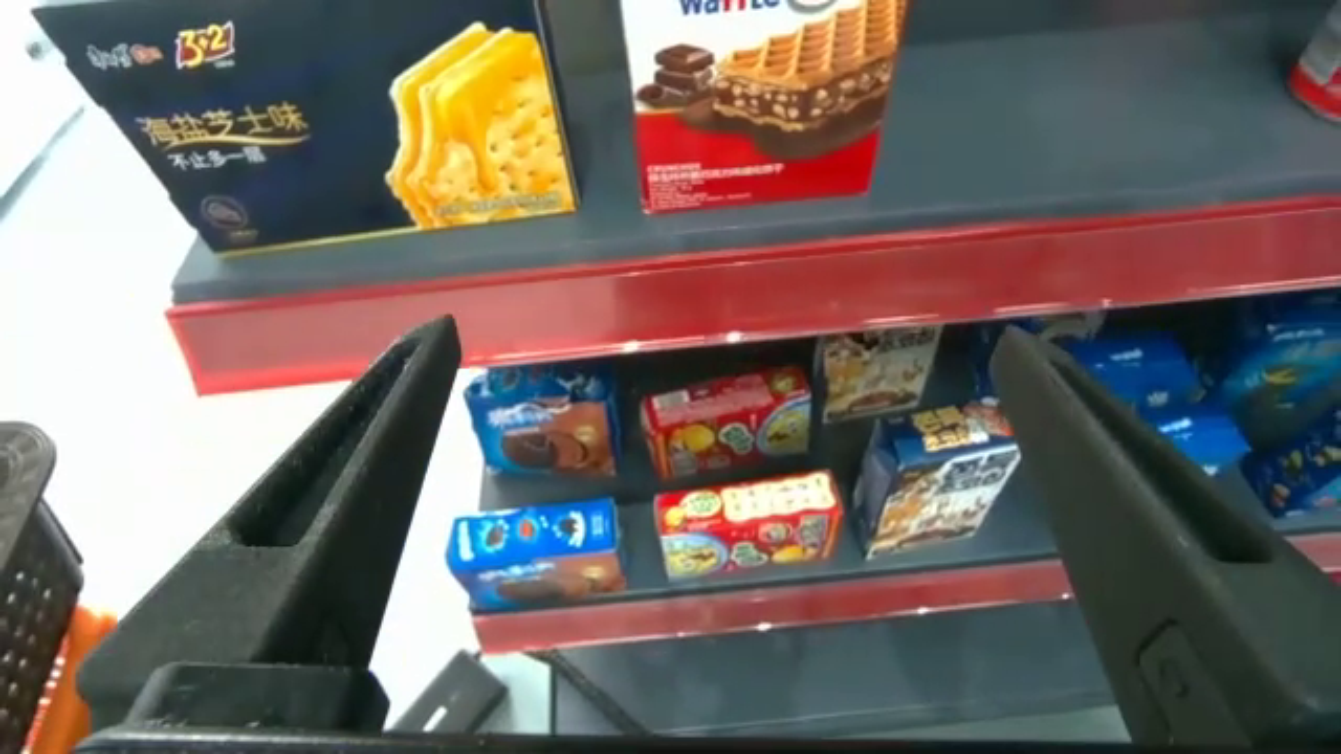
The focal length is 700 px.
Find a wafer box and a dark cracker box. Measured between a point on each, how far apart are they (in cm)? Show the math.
Wafer box: pixel (765, 95), depth ≈ 24.8 cm
Dark cracker box: pixel (359, 116), depth ≈ 25.0 cm
Offset in the image plane ≈ 14.7 cm
Depth offset = 25.0 - 24.8 = 0.2 cm
Total distance = sqrt(offset in the image plane^2 + depth offset^2) = sqrt(14.7^2 + 0.2^2) = 14.7 cm
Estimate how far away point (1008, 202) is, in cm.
28.8
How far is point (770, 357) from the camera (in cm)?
62.3
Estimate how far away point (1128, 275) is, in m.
0.297
